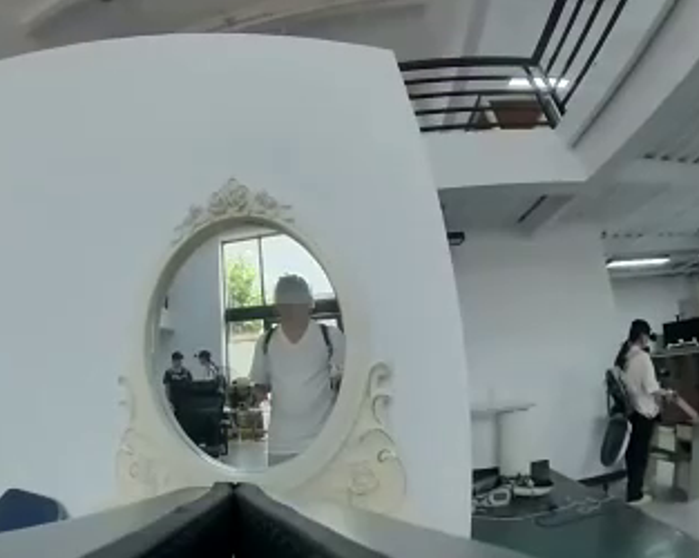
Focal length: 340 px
1. Is the spot at pixel (519, 445) more than 200 cm from where the picture was taken?
Yes.
2. Please tell me the depth of the spot at pixel (394, 39) as seen from the camera. In cm, please.
502.2 cm.
3. Length of the straight line joining the spot at pixel (394, 39) and the spot at pixel (228, 186) in cm?
565.2 cm.
4. Estimate how far the spot at pixel (516, 340) lies from the spot at pixel (45, 396) in the physical scene. In cm, please.
389.1 cm.
5. The spot at pixel (3, 195) is how far from the spot at pixel (519, 445) in cm?
415.1 cm.
6. Given the spot at pixel (516, 340) and the spot at pixel (271, 128), return the one farther from the camera.
The spot at pixel (516, 340).
